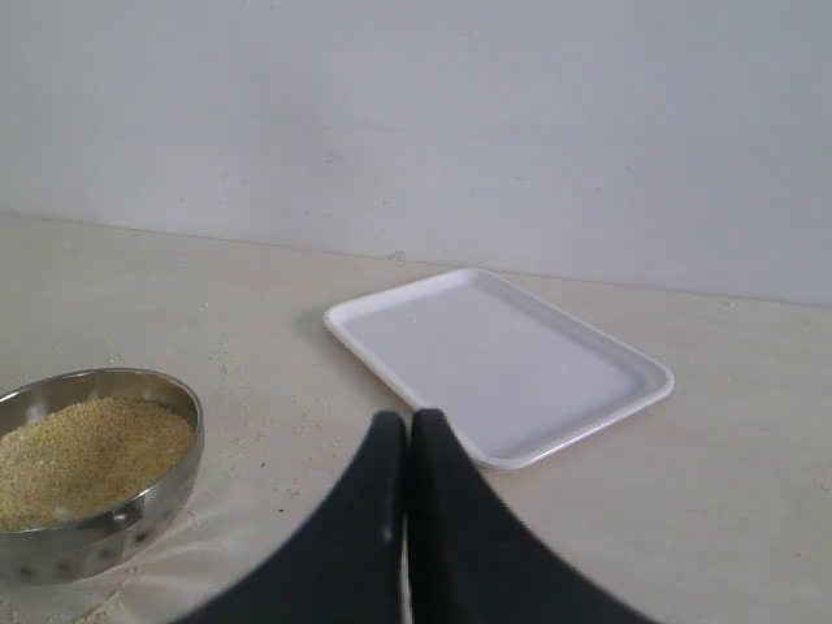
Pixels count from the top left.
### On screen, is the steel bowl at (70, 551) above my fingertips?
No.

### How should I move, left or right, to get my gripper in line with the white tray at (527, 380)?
That's right.

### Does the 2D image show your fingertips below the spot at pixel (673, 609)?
No.

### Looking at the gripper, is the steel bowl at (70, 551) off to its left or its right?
For the steel bowl at (70, 551), it's left.

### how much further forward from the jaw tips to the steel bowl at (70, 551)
13.6 centimeters more.

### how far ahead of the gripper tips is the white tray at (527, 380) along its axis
The white tray at (527, 380) is 33.8 centimeters ahead.

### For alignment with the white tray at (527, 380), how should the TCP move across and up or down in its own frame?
You'd move 9.3 centimeters to the right and 16.8 centimeters down.

